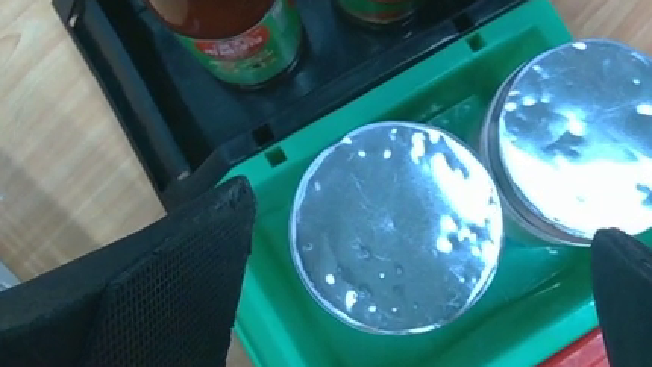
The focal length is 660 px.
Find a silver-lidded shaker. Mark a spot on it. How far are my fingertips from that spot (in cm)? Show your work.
Where the fingertips would meet: at (417, 229), depth ≈ 14.9 cm
Silver-lidded shaker: at (398, 210), depth ≈ 17.2 cm
Ahead = object depth − fingertip depth = 17.2 − 14.9 = 2.3 cm
Right of the fingertips ≈ -0.5 cm
Down from the fingertips ≈ -0.2 cm
Total distance = √(ahead² + right² + down²) = √(2.3² + (-0.5)² + (-0.2)²) = 2.4 cm
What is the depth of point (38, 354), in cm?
6.7
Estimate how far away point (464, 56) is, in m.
0.257
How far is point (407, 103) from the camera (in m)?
0.259
